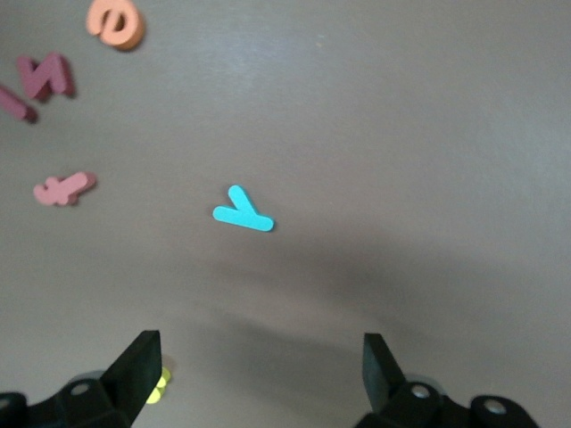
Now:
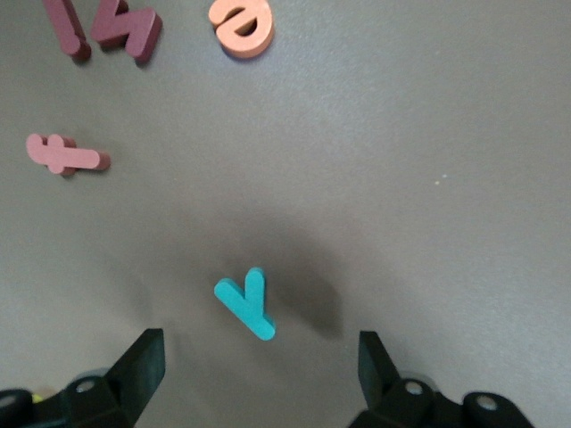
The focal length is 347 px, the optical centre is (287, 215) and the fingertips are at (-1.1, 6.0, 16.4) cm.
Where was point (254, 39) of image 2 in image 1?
[130, 26]
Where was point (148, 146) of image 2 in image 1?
[112, 148]
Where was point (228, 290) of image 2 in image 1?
[222, 210]
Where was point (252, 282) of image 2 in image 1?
[236, 194]
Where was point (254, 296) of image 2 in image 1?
[243, 204]
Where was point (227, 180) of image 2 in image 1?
[177, 138]
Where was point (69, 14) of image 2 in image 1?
[4, 91]
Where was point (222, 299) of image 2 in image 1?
[222, 220]
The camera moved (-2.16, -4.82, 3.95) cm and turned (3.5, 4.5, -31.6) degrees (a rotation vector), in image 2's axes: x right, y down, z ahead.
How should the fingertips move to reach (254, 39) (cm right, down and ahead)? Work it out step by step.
Match in image 1: (130, 26)
Lens distortion: small
With the camera's turn undone = (130, 26) rotated by (-3.5, -4.5, 31.6) degrees = (221, -13)
Shift in y = -13 − 39 = -52 px
Pixels from centre = -13 − 215 = -228 px
Depth = (focal length × move down − pixels from centre × move ahead) ÷ shift = (347 × (-4.82) − (-228) × 3.95) ÷ (-52) = (-1672.54 − (-900.6)) ÷ (-52) = -771.94 ÷ (-52) = 14.8 cm
Right of the camera = (x − centre x) × depth ÷ focal length = (254 − 287) × 14.8 ÷ 347 = -1.4 cm
Down from the camera = (y − centre y) × depth ÷ focal length = (39 − 215) × 14.8 ÷ 347 = -7.5 cm
Offset = (right, down, depth) − fingertips = (-1.4, -7.5, 14.8) − (-1.1, 6.0, 16.4) = (-0.3, -13.5, -1.6) cm
If I closed now, would that point be between the fingertips? no
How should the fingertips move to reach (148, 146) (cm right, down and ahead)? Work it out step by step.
Match in image 1: (112, 148)
Lens distortion: small
With the camera's turn undone = (112, 148) rotated by (-3.5, -4.5, 31.6) degrees = (139, 76)
Shift in y = 76 − 146 = -70 px
Pixels from centre = 76 − 215 = -139 px
Depth = (focal length × move down − pixels from centre × move ahead) ÷ shift = (347 × (-4.82) − (-139) × 3.95) ÷ (-70) = (-1672.54 − (-549.05)) ÷ (-70) = -1123.49 ÷ (-70) = 16.0 cm
Right of the camera = (x − centre x) × depth ÷ focal length = (148 − 287) × 16.0 ÷ 347 = -6.4 cm
Down from the camera = (y − centre y) × depth ÷ focal length = (146 − 215) × 16.0 ÷ 347 = -3.2 cm
Offset = (right, down, depth) − fingertips = (-6.4, -3.2, 16.0) − (-1.1, 6.0, 16.4) = (-5.3, -9.2, -0.4) cm
If I closed now, would that point be between the fingertips? no
